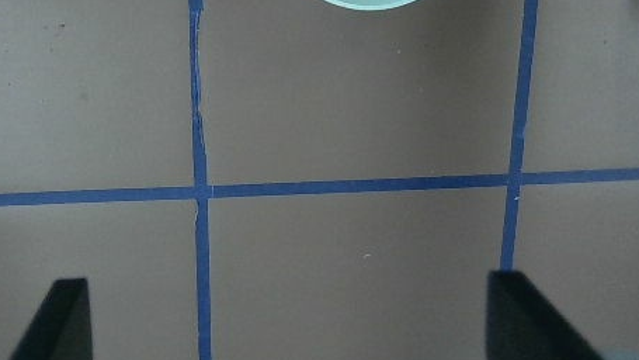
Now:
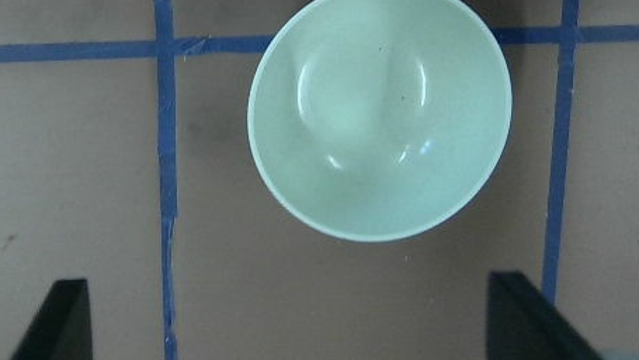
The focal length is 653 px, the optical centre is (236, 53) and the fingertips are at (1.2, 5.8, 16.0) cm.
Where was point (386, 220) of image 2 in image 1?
out of view
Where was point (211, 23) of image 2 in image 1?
out of view
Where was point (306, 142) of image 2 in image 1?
out of view
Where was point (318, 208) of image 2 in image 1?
out of view
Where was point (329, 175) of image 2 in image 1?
out of view
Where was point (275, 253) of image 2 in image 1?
[287, 44]
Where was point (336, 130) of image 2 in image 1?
out of view
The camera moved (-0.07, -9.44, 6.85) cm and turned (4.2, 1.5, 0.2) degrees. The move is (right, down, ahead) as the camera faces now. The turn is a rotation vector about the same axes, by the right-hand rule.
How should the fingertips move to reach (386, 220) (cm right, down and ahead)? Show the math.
Match in image 1: out of view, so can't triangulate
Depth ≈ 35.2 cm
Right of the camera = (x − centre x) × depth ÷ focal length = (386 − 236) × 35.2 ÷ 653 = 8.1 cm
Down from the camera = (y − centre y) × depth ÷ focal length = (220 − 53) × 35.2 ÷ 653 = 9.0 cm
Offset = (right, down, depth) − fingertips = (8.1, 9.0, 35.2) − (1.2, 5.8, 16.0) = (6.9, 3.2, 19.2) cm
Between the fingers? no
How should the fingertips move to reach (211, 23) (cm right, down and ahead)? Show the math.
Match in image 1: out of view, so can't triangulate
Depth ≈ 37.3 cm
Right of the camera = (x − centre x) × depth ÷ focal length = (211 − 236) × 37.3 ÷ 653 = -1.4 cm
Down from the camera = (y − centre y) × depth ÷ focal length = (23 − 53) × 37.3 ÷ 653 = -1.7 cm
Offset = (right, down, depth) − fingertips = (-1.4, -1.7, 37.3) − (1.2, 5.8, 16.0) = (-2.6, -7.5, 21.3) cm
Between the fingers? no
